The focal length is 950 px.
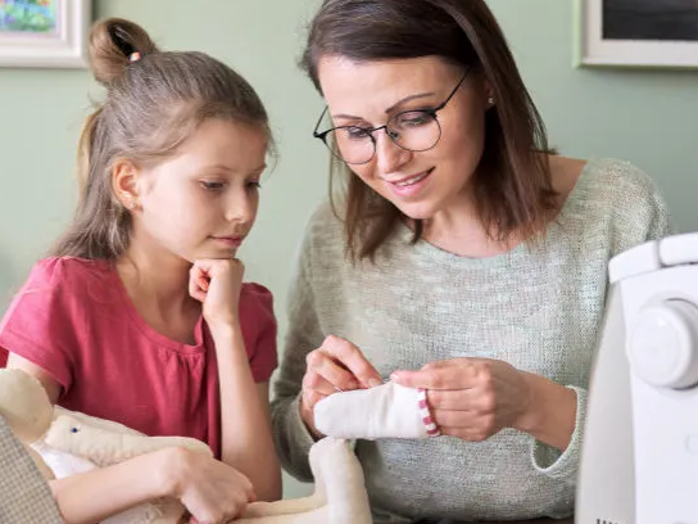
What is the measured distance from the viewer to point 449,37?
4.01 feet

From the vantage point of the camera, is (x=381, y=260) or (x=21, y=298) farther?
(x=381, y=260)

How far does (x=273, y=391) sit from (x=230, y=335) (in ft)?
0.82

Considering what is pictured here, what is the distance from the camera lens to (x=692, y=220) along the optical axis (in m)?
1.82

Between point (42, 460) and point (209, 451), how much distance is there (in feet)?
0.62

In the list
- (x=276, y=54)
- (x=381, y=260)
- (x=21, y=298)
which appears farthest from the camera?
(x=276, y=54)

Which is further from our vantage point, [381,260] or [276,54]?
[276,54]

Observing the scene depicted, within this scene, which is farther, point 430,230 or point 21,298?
point 430,230

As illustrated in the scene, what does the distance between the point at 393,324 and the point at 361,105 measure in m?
0.34

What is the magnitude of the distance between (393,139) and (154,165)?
324mm

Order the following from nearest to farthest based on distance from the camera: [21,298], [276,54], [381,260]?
[21,298] → [381,260] → [276,54]

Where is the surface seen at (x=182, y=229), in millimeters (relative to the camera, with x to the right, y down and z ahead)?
(-221, -43, 1259)

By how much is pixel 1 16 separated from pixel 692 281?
1.32m

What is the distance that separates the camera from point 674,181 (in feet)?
5.95

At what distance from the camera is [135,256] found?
52.3 inches

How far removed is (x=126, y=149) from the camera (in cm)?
130

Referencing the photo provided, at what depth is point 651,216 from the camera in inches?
52.8

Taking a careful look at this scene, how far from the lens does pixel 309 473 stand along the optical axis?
132 centimetres

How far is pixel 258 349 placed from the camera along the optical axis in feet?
4.54

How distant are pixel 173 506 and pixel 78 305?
33 cm

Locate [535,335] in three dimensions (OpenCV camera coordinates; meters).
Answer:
(0.26, 0.10, 1.32)

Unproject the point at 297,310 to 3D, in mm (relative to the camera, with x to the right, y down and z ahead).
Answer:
(-81, 75, 1470)

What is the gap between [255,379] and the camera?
138 cm
